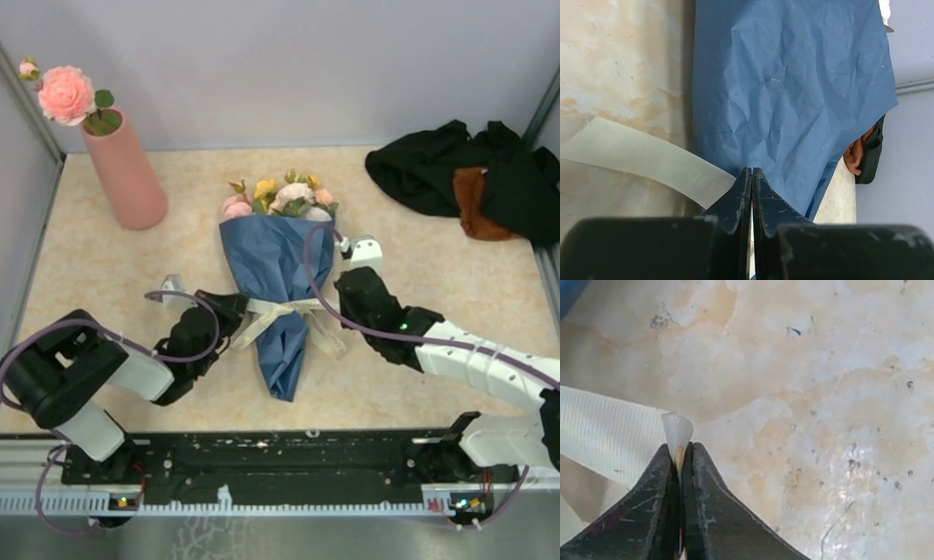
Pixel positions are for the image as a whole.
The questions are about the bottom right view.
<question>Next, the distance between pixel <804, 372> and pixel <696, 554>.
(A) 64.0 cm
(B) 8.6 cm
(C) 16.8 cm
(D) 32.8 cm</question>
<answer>(C) 16.8 cm</answer>
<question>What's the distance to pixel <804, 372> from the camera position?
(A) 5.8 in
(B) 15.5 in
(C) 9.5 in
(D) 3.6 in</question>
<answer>(C) 9.5 in</answer>
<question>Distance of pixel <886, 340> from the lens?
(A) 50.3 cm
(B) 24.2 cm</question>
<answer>(B) 24.2 cm</answer>
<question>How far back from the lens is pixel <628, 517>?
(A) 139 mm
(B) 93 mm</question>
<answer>(B) 93 mm</answer>
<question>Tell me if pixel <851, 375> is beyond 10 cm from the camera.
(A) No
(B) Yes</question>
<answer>(B) Yes</answer>
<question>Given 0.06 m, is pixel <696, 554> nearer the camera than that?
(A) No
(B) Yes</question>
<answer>(A) No</answer>
